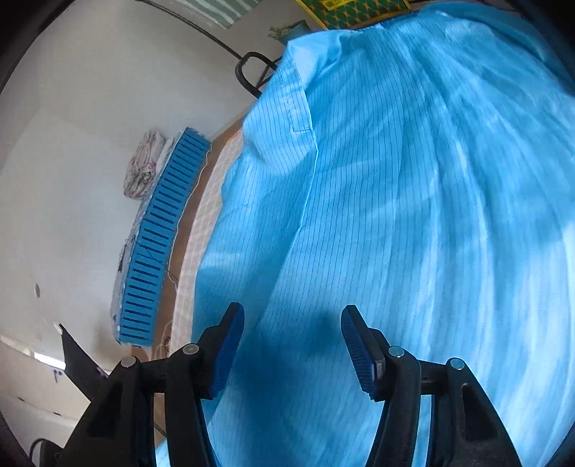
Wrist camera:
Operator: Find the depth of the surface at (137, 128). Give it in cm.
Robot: 159
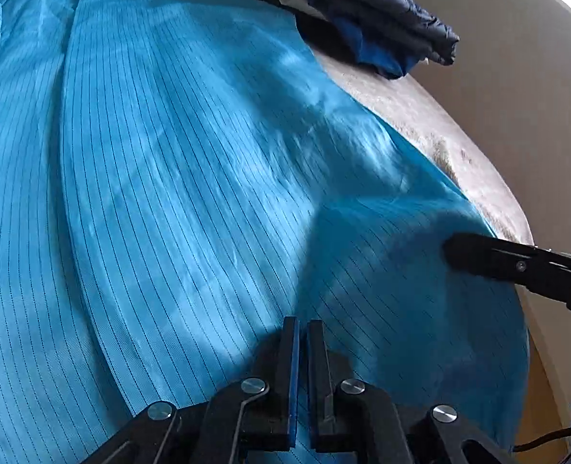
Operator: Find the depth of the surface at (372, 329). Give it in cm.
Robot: 12
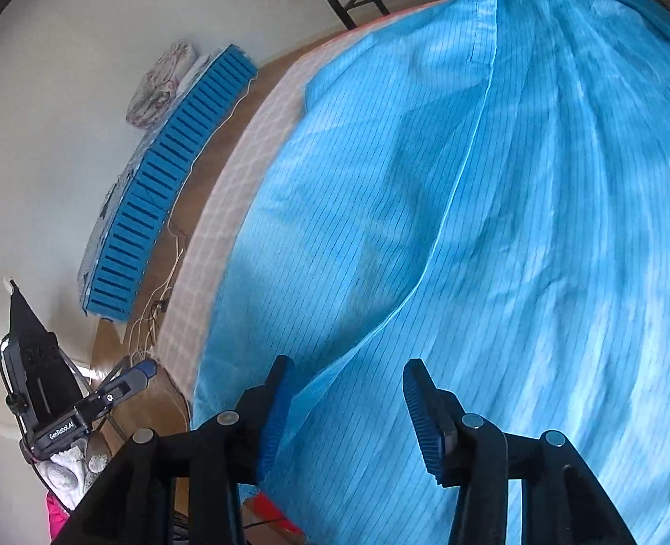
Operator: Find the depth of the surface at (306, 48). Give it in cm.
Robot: 138
